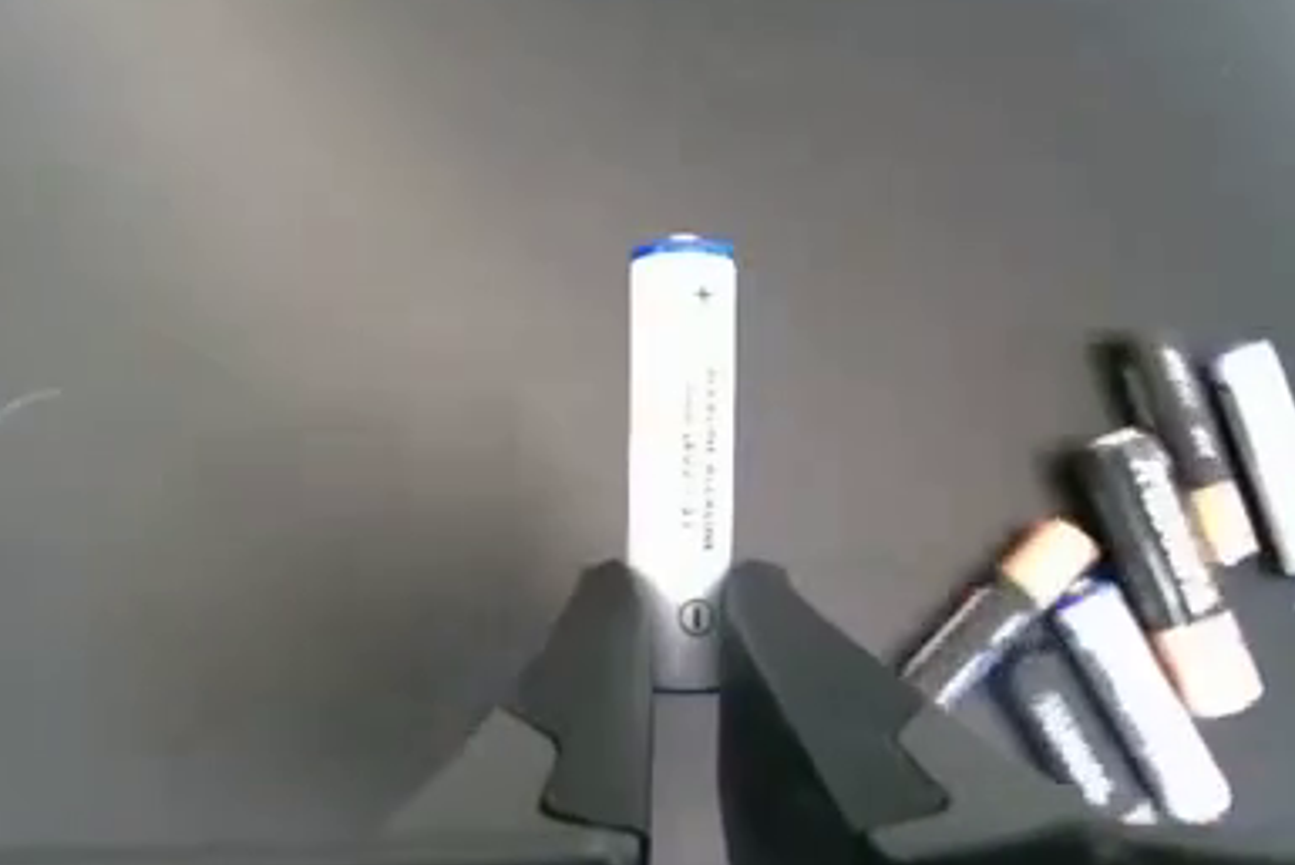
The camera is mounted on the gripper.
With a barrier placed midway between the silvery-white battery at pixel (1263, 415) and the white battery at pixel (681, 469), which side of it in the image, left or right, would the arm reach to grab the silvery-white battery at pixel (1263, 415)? right
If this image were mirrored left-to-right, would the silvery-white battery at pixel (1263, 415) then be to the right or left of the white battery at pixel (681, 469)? left
